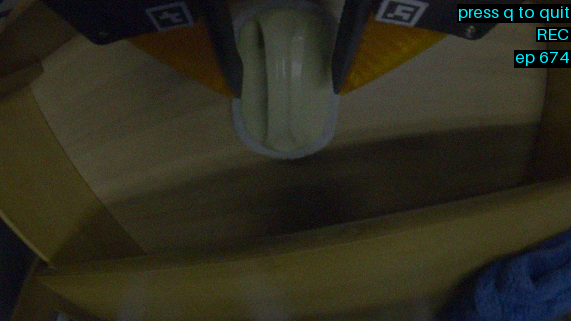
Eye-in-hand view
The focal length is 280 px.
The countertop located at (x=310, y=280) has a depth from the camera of 139 mm.
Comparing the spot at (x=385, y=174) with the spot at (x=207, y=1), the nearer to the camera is the spot at (x=207, y=1).
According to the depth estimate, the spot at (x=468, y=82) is 191 mm from the camera.
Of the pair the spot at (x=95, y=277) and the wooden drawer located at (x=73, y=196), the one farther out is the wooden drawer located at (x=73, y=196).
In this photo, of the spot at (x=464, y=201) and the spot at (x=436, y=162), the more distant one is the spot at (x=436, y=162).
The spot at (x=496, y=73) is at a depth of 184 mm.
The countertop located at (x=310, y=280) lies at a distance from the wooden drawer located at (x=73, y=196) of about 235 mm.
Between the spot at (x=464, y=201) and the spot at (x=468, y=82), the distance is 141 mm.
